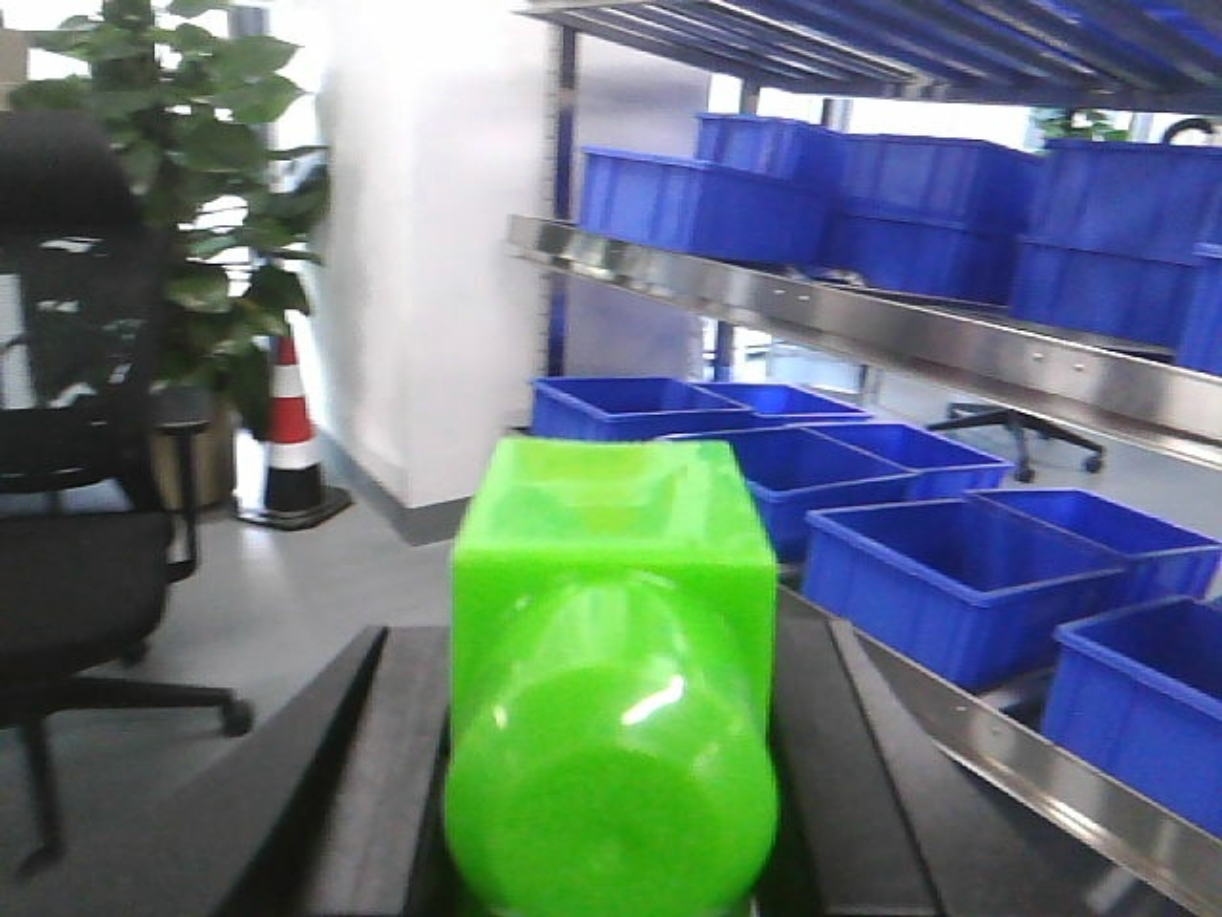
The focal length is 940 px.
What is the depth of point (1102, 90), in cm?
186.8
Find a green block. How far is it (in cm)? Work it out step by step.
Location: (611, 633)
Edges: (451, 676), (774, 676)
Size in the image = 774 - 451 = 323 px
Physical size ~ 3.0 cm
Depth = focal length * physical size / size in the image = 940 * 3.0 / 323 = 8.7 cm
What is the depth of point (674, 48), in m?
2.15
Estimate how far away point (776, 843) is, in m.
0.08
